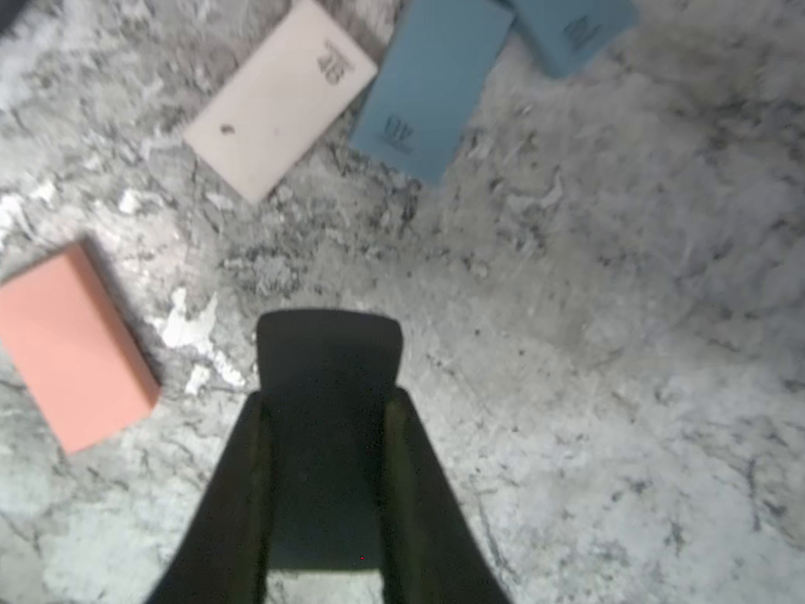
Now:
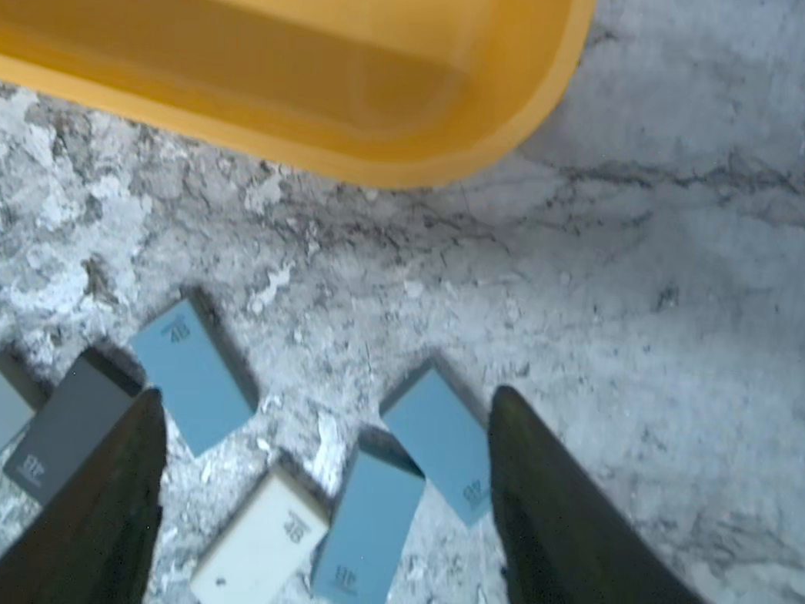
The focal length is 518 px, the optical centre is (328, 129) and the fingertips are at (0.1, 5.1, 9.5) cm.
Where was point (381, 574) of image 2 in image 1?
[448, 127]
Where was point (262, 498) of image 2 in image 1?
[289, 23]
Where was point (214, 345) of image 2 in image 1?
out of view
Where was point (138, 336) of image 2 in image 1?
out of view
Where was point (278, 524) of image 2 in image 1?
[309, 58]
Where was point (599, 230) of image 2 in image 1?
out of view
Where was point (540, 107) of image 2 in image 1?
out of view
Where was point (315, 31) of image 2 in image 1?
out of view
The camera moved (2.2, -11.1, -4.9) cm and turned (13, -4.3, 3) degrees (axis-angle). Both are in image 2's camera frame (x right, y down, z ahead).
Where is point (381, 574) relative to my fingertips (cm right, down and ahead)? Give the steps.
In image 1: (448, 127)
Lens distortion: small, but non-square pixels can throw off triangulation
Depth: about 17.3 cm
Right of the camera: about 1.8 cm
Down from the camera: about 13.9 cm
From the fingertips = (right, down, depth) - fingertips = (1.8, 13.9, 17.3) - (0.1, 5.1, 9.5) = (1.7, 8.8, 7.8) cm
Would closing now pinch that exact spot? no
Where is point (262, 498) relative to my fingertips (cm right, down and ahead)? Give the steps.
In image 1: (289, 23)
Lens distortion: small, but non-square pixels can throw off triangulation
Depth: about 17.5 cm
Right of the camera: about -2.2 cm
Down from the camera: about 11.6 cm
From the fingertips = (right, down, depth) - fingertips = (-2.2, 11.6, 17.5) - (0.1, 5.1, 9.5) = (-2.3, 6.5, 8.0) cm
Would closing now pinch that exact spot? no
